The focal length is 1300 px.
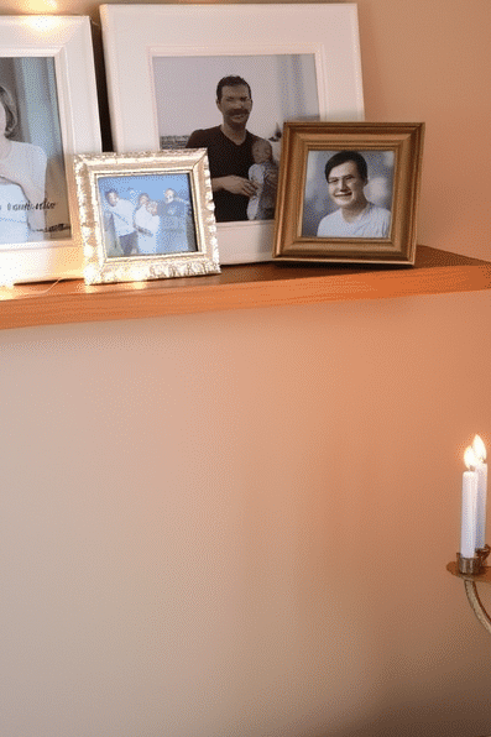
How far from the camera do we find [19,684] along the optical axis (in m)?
1.90

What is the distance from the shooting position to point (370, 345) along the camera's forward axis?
2027 mm

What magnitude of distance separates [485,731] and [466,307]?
740 mm

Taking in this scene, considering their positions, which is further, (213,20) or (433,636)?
(433,636)

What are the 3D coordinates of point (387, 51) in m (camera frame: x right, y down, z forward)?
(0.21, -0.47, 1.96)

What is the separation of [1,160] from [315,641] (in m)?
0.91

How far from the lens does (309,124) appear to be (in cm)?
185

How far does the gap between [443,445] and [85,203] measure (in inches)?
29.2

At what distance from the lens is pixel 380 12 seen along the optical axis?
195cm

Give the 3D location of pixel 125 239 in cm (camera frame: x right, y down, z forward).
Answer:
(-16, -17, 174)

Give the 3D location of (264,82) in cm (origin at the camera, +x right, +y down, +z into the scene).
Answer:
(3, -41, 187)

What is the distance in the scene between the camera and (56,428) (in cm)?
186

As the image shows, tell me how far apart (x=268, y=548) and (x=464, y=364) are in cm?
43

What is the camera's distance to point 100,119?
70.8 inches

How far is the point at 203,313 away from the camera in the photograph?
1.88 m

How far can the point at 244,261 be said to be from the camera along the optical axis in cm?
187

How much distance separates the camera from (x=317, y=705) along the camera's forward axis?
82.6 inches

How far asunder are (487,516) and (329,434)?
338 mm

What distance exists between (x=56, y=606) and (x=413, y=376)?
66 cm

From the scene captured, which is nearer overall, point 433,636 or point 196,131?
point 196,131
